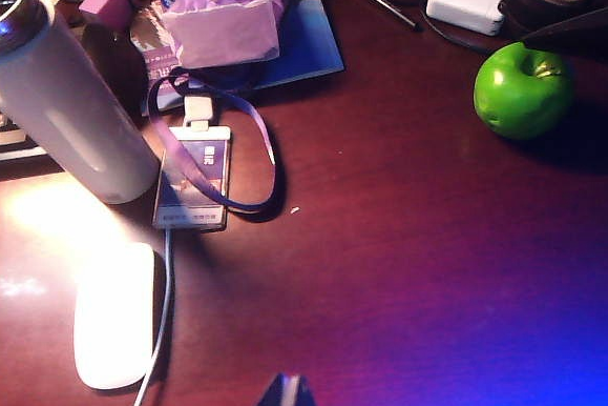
Question: Is it a move to the right to line the TCP up with the computer mouse seen at x=114, y=289? True or false?
Answer: false

Question: The apple seen at x=523, y=87, relative to the gripper: left side or right side? Tell me briefly.
Answer: The apple seen at x=523, y=87? right.

Question: distance camera the apple seen at x=523, y=87
Roughly is fine. Answer in a sentence.
Answer: That's 38 cm.

